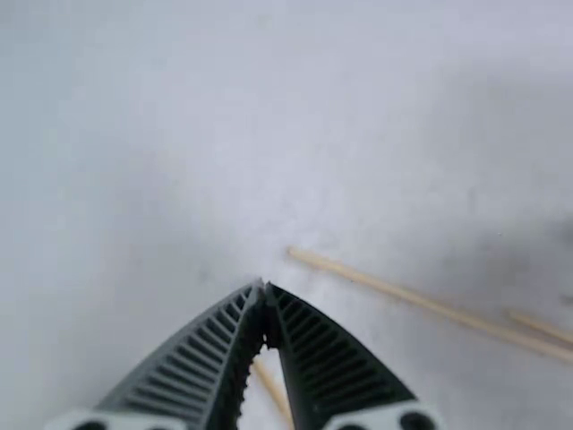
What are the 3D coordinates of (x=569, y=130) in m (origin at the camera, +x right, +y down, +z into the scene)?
(0.170, -0.051, 0.242)

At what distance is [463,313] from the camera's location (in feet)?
0.663

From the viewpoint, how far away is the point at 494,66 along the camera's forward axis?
0.270 meters

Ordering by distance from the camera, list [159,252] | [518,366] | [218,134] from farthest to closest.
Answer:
[218,134], [159,252], [518,366]

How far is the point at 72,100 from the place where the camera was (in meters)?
0.294

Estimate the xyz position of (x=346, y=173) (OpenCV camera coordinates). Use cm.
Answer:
(3.7, -2.6, 24.4)

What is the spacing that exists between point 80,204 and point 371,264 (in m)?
0.181

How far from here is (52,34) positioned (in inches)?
12.96

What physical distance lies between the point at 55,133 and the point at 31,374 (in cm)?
15.8

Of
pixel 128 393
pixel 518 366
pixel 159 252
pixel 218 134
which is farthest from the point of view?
pixel 218 134

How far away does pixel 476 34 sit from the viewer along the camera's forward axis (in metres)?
0.285

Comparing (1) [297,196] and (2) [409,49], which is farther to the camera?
(2) [409,49]

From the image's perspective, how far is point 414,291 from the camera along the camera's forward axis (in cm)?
20.9

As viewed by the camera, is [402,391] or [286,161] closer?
[402,391]

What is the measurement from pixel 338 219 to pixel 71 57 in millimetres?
247

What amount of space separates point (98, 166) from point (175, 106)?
2.57 inches

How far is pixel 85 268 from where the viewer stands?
233mm

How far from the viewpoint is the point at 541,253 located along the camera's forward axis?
211 millimetres

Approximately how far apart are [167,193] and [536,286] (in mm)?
210

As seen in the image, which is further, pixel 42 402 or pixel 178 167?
pixel 178 167

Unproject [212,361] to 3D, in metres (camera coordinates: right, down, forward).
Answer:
(-0.017, 0.034, 0.094)

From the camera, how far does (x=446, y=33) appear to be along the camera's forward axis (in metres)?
0.288

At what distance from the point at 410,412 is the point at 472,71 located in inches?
10.03
